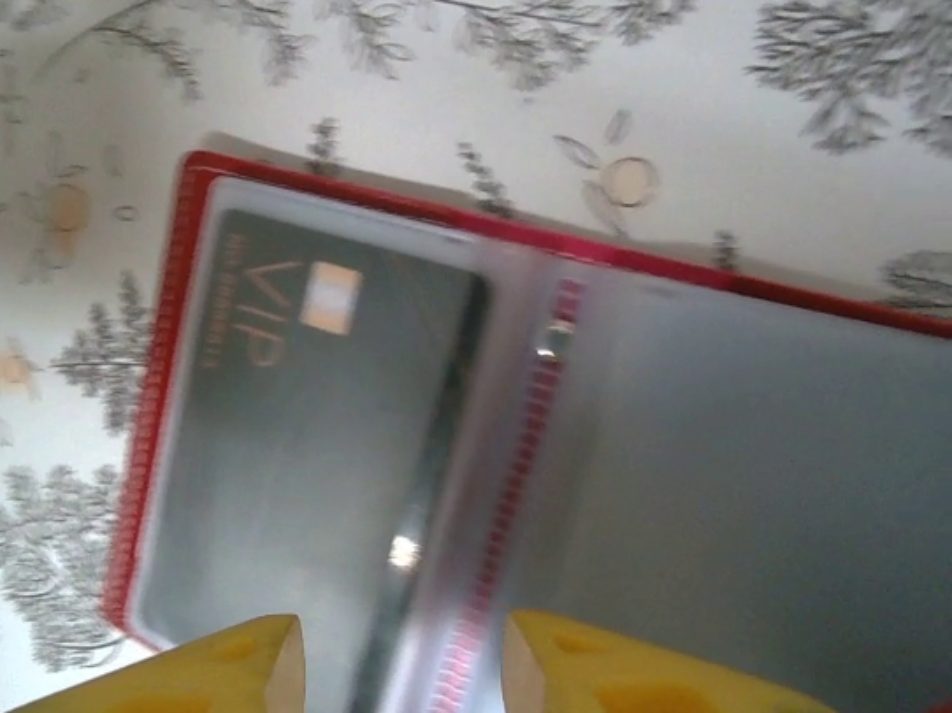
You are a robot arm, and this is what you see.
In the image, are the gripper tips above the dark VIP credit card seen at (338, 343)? No.
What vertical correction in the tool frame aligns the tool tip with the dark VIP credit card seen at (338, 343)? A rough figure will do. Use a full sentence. Relative to where the jaws point in the wrist view, the dark VIP credit card seen at (338, 343) is 1 inch up.
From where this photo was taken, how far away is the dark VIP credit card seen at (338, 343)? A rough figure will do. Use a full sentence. The photo places the dark VIP credit card seen at (338, 343) at a depth of 5 inches.
